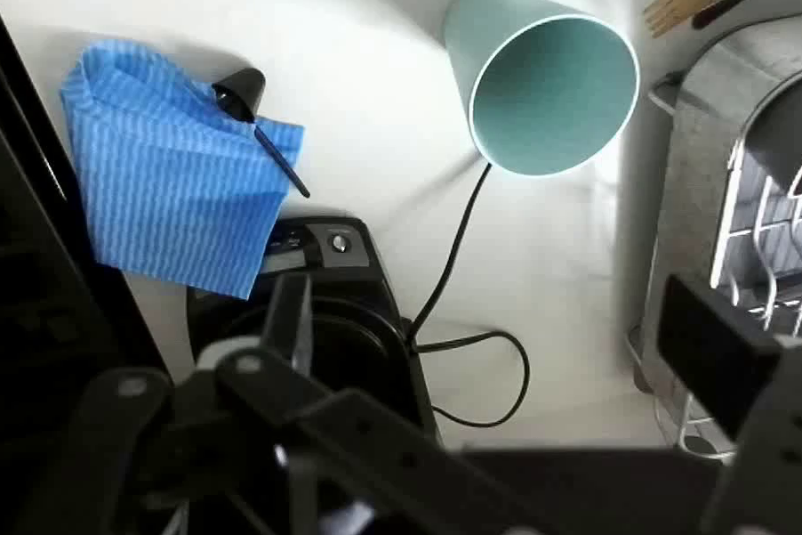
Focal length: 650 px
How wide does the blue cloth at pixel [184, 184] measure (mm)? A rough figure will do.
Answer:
146 mm
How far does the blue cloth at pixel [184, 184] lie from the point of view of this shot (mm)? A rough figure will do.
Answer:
460 mm
